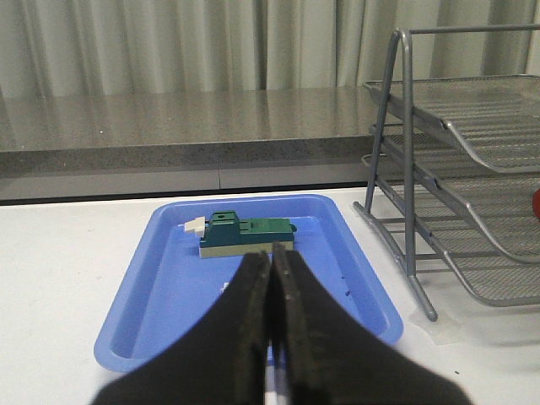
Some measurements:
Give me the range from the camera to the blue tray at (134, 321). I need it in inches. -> 15.8 in
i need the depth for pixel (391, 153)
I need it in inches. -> 20.5 in
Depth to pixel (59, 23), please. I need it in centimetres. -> 121.7 cm
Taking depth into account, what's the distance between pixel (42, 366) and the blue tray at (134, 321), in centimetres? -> 8.3 cm
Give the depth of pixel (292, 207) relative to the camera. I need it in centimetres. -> 62.6 cm
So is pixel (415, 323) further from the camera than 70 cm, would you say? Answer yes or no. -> no
